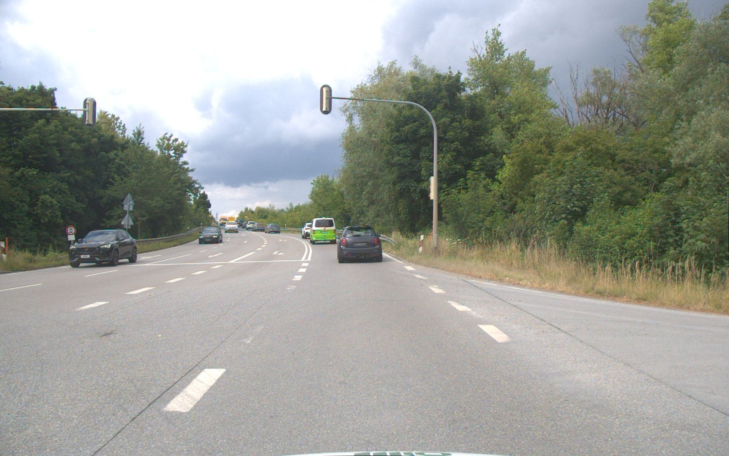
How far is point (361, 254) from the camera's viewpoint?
75.8 ft

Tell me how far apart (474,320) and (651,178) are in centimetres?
1661

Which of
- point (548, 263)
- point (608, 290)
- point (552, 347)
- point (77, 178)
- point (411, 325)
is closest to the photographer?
point (552, 347)

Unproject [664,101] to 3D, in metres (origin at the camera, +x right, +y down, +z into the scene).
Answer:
(13.82, -5.50, 28.80)

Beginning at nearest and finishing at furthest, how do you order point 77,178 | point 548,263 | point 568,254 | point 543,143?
point 568,254
point 548,263
point 543,143
point 77,178

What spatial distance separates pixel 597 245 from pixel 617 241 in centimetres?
81

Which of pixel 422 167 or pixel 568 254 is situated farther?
pixel 422 167

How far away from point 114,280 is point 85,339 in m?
10.8

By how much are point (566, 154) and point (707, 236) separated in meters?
10.3

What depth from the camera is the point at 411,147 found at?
37.0 meters

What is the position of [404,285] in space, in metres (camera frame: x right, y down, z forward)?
(0.86, 1.47, 15.34)

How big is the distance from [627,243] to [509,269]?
4.36 m

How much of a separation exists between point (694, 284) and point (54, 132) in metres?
50.5

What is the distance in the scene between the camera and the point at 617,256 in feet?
50.4

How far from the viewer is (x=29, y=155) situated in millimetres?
49762

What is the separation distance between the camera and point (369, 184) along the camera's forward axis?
46267 millimetres

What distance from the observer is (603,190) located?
74.0ft

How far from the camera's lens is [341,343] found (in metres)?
8.00

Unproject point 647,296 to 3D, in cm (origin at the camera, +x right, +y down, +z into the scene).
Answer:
(618, 153, 1369)

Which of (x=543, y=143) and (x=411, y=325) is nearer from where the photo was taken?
(x=411, y=325)

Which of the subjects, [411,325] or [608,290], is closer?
[411,325]

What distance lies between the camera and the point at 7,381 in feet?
19.7

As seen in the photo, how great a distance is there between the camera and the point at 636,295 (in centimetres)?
1385
